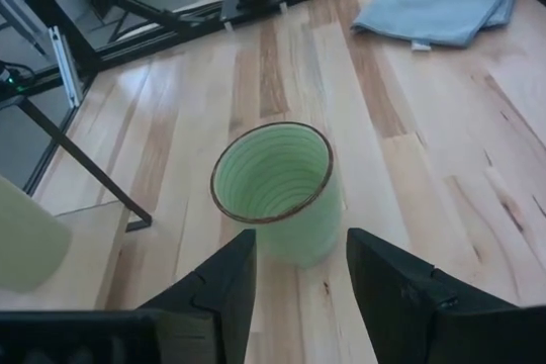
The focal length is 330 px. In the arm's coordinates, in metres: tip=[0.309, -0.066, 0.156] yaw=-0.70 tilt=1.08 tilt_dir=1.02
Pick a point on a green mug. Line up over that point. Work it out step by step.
Green mug: at (274, 192)
Where the gripper would land: (349, 358)
Error right in the picture ≈ -0.042 m
Error up in the picture ≈ 0.128 m
Picture right, in the arm's axes = (cos(yaw), sin(yaw)) = (cos(-0.70), sin(-0.70)) = (0.765, -0.644)
Picture up, in the arm's axes = (-sin(yaw), cos(yaw)) = (0.644, 0.765)
Move = error right × picture right + error up × picture up = -0.042 × (0.765, -0.644) + 0.128 × (0.644, 0.765) = (0.050, 0.125) m
Goal = tip + move = (0.309, -0.066) + (0.050, 0.125) = (0.359, 0.059) m
Distance to move = √(0.050² + 0.125²) = 0.135 m
Lined up before the move (within 0.02 m)? 0.135 ≥ 0.02, so no
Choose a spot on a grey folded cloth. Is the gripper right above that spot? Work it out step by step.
Grey folded cloth: at (431, 21)
Where the gripper would land: (349, 358)
Error right in the picture ≈ 0.165 m
Error up in the picture ≈ 0.371 m
Picture right, in the arm's axes = (cos(yaw), sin(yaw)) = (cos(-0.70), sin(-0.70)) = (0.765, -0.644)
Picture up, in the arm's axes = (-sin(yaw), cos(yaw)) = (0.644, 0.765)
Move = error right × picture right + error up × picture up = 0.165 × (0.765, -0.644) + 0.371 × (0.644, 0.765) = (0.365, 0.178) m
Goal = tip + move = (0.309, -0.066) + (0.365, 0.178) = (0.674, 0.112) m
Distance to move = √(0.365² + 0.178²) = 0.406 m
Lined up (within 0.02 m)? 0.406 ≥ 0.02, so no
